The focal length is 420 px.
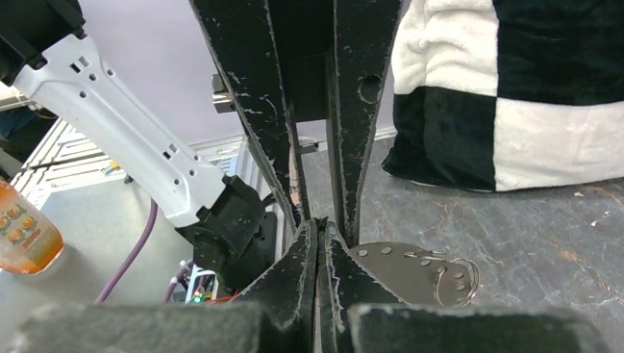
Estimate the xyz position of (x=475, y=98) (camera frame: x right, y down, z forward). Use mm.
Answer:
(191, -91, 481)

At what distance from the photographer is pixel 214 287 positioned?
1.755 ft

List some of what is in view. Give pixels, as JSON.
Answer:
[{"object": "keyring", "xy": [393, 273]}]

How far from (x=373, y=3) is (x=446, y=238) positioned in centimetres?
43.6

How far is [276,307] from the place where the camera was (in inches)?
2.95

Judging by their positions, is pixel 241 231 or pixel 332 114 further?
pixel 241 231

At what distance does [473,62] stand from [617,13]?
0.444 feet

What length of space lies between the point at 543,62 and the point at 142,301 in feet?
1.829

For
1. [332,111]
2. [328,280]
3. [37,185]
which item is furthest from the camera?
[37,185]

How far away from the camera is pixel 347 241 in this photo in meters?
0.162

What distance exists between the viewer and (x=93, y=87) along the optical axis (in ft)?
1.208

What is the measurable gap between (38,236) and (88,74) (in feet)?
1.205

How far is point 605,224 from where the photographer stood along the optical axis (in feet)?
1.532

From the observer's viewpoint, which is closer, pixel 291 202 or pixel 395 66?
pixel 291 202

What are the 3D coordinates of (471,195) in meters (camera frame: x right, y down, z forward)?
(0.213, 0.026, 0.546)

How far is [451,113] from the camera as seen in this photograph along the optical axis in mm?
509

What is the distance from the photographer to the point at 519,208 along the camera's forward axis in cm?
51.2

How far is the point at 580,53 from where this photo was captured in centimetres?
40.4
